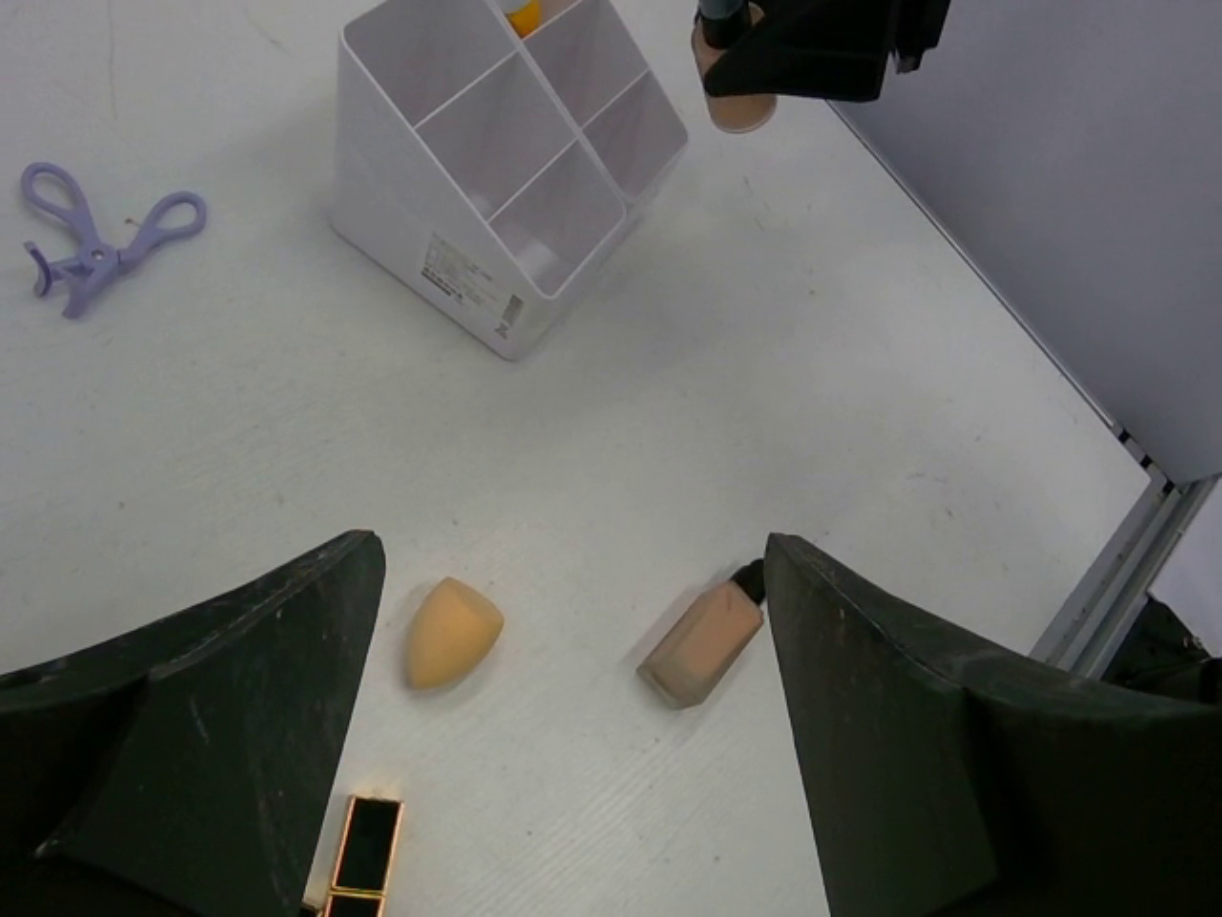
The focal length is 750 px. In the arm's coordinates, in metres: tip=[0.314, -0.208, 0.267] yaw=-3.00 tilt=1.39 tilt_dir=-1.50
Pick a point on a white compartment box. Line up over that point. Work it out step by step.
White compartment box: pixel (503, 157)
Spot straight below the gripper: (397, 733)
Gap right in the image ≈ 0.012 m
Gap up in the image ≈ 0.327 m
Image right, in the arm's axes = (cos(yaw), sin(yaw)) = (cos(-3.00), sin(-3.00)) = (-0.990, -0.141)
Image up, in the arm's axes = (-sin(yaw), cos(yaw)) = (0.141, -0.990)
Move = gap right * image right + gap up * image up = 0.012 * (-0.990, -0.141) + 0.327 * (0.141, -0.990) = (0.034, -0.325) m
New position = tip + move = (0.314, -0.208) + (0.034, -0.325) = (0.348, -0.533) m
Length of the move = sqrt(0.034^2 + (-0.325)^2) = 0.327 m
Lined up to begin with (within 0.02 m)? 0.327 >= 0.02, so no
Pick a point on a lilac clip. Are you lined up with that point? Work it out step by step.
Lilac clip: pixel (100, 262)
Spot straight below the gripper: (397, 733)
Gap right in the image ≈ -0.182 m
Gap up in the image ≈ 0.217 m
Image right, in the arm's axes = (cos(yaw), sin(yaw)) = (cos(-3.00), sin(-3.00)) = (-0.990, -0.141)
Image up, in the arm's axes = (-sin(yaw), cos(yaw)) = (0.141, -0.990)
Move = gap right * image right + gap up * image up = -0.182 * (-0.990, -0.141) + 0.217 * (0.141, -0.990) = (0.211, -0.189) m
New position = tip + move = (0.314, -0.208) + (0.211, -0.189) = (0.525, -0.397) m
Length of the move = sqrt(0.211^2 + (-0.189)^2) = 0.283 m
Lined up (within 0.02 m)? 0.283 >= 0.02, so no
